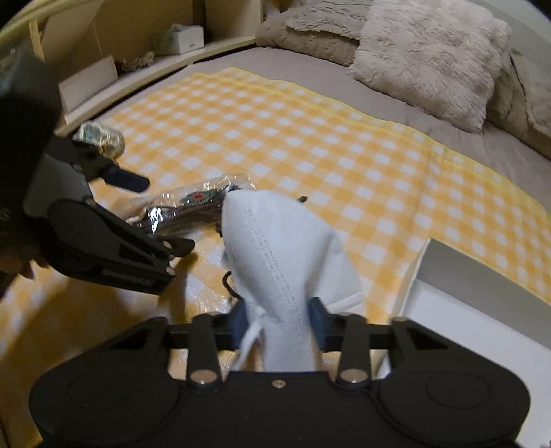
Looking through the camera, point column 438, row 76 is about 379mm away.
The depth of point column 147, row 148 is 300mm.
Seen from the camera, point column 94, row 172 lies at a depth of 155mm.
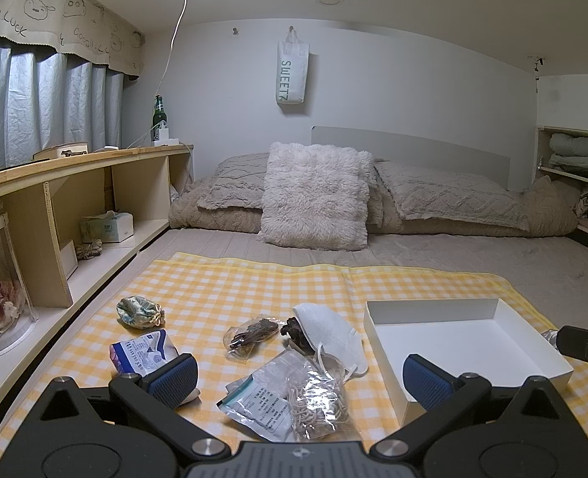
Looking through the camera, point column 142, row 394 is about 76mm away.
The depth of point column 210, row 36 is 1221mm.
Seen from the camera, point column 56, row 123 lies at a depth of 753mm.
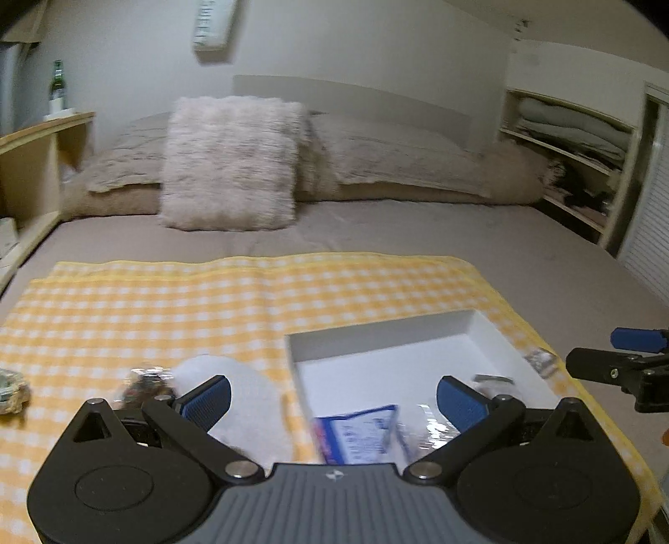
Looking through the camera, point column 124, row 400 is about 289mm away.
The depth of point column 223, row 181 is 660mm.
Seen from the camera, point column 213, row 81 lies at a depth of 861mm.
